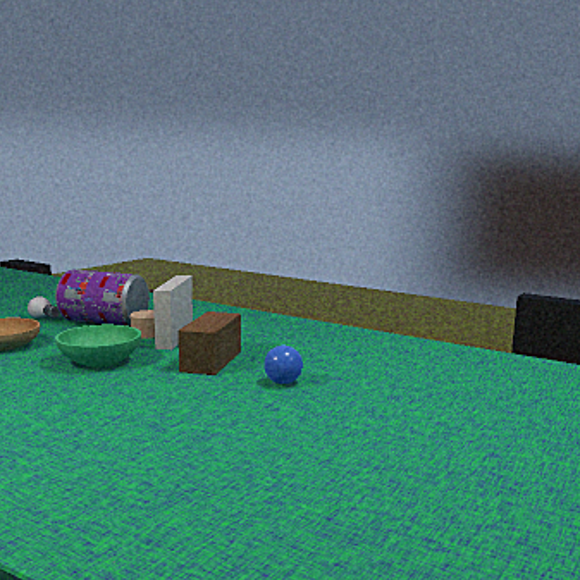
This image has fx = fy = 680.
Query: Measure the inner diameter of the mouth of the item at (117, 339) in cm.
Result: 9 cm.
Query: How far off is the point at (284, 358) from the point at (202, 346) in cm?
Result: 10 cm.
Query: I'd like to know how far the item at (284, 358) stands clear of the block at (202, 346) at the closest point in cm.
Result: 6 cm.
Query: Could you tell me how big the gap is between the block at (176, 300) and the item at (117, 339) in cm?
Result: 3 cm.
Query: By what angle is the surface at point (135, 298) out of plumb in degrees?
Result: 1°.
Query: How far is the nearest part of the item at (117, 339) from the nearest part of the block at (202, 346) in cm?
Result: 6 cm.
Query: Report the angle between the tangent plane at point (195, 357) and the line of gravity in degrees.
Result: 0°.
